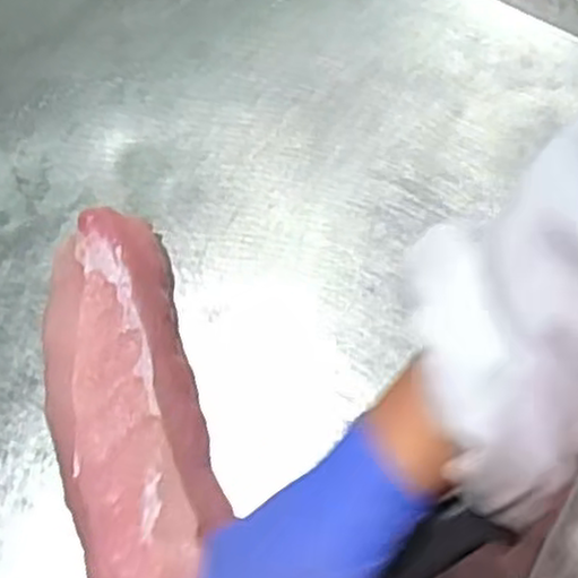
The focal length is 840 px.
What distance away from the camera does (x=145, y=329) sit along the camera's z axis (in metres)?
0.544

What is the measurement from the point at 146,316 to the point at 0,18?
0.314 metres

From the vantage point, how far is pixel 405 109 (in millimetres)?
652

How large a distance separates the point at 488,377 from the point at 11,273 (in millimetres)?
401

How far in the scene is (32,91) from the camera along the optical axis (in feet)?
2.202

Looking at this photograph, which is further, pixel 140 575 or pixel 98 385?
pixel 98 385

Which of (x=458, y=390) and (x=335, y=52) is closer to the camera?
(x=458, y=390)

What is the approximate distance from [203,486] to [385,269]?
0.640ft

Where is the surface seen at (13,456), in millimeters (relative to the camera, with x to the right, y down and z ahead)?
(-178, 108, 560)

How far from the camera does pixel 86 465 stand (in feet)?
1.690

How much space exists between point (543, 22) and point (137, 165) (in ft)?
1.120

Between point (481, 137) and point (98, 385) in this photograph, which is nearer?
point (98, 385)

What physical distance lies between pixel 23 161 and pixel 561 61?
0.426m

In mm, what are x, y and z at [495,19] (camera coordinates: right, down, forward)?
(167, -218, 668)

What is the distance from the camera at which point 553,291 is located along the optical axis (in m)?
0.332

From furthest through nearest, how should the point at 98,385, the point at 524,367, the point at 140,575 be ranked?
the point at 98,385 → the point at 140,575 → the point at 524,367

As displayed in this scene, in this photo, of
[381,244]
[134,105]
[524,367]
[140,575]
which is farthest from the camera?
[134,105]

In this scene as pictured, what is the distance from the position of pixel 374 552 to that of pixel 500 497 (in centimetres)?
5.7

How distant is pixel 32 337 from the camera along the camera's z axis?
59.4 cm

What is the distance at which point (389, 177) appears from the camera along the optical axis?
0.629 m

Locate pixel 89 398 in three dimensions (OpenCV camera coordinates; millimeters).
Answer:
(-122, 67, 528)

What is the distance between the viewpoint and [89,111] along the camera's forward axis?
66.5 centimetres

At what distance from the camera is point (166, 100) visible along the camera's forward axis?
0.666 metres
